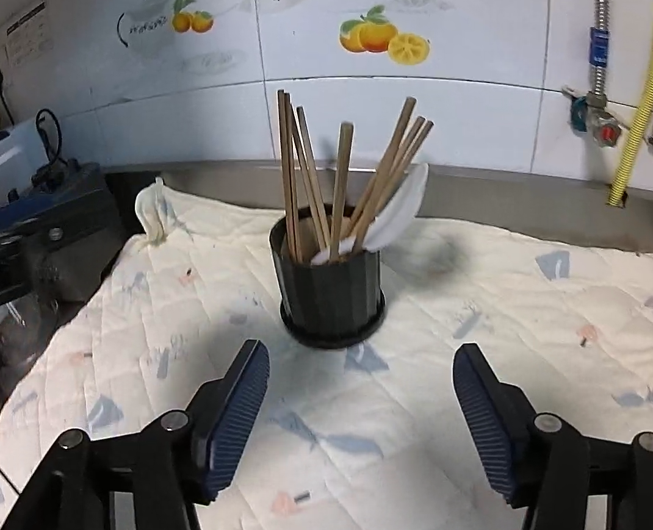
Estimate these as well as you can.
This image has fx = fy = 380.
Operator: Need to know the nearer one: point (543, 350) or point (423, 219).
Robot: point (543, 350)
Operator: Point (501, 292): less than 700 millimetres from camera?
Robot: yes
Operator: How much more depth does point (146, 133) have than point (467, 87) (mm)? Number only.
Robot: 150
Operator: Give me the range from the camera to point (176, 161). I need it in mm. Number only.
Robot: 528
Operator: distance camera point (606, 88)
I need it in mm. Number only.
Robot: 301
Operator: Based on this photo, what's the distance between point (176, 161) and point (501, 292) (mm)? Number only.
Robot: 490
